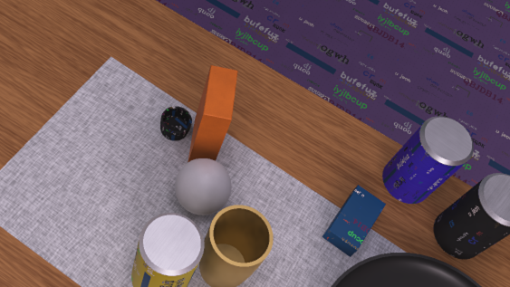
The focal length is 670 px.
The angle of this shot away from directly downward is 31 degrees.
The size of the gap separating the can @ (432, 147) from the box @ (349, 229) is 0.030 m.
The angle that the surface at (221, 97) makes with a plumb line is 90 degrees.
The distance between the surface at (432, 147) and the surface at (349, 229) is 0.139 m.
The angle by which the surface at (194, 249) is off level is 1 degree.
